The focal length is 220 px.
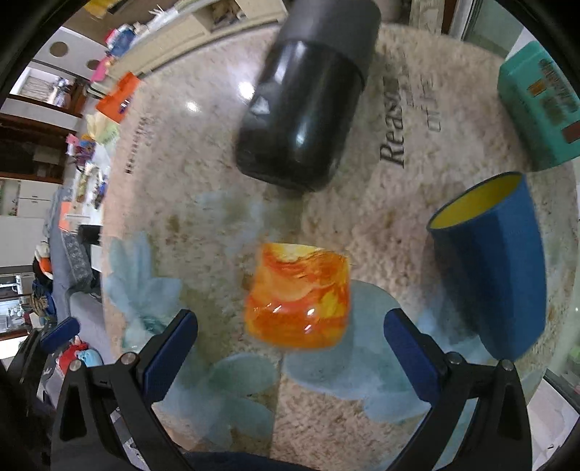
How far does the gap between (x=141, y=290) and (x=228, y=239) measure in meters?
0.15

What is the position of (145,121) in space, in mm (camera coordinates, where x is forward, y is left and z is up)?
(224, 204, 175)

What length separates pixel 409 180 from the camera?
0.14 metres

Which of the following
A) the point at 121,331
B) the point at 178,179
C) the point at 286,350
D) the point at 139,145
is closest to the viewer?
the point at 286,350

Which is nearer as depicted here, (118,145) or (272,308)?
(272,308)

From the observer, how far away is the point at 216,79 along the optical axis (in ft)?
0.62

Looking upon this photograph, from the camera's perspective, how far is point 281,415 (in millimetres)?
181

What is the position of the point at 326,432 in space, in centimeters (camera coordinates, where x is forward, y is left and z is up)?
(16.8, -3.6, -19.2)

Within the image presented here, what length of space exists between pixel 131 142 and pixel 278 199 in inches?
10.07

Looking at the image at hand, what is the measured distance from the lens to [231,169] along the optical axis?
184 mm

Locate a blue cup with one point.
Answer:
[489, 261]

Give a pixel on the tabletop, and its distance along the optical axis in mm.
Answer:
(217, 144), 188 mm

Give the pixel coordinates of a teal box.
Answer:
(536, 108)

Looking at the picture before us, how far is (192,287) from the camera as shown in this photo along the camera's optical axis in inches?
7.93

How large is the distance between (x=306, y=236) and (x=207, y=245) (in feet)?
0.30

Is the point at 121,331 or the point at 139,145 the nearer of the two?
the point at 139,145

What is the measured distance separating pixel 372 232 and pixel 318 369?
121 millimetres

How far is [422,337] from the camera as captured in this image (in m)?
0.08

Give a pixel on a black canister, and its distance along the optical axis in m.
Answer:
[304, 108], 0.104 m

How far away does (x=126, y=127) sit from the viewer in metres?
0.24

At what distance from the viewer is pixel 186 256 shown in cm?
20.2
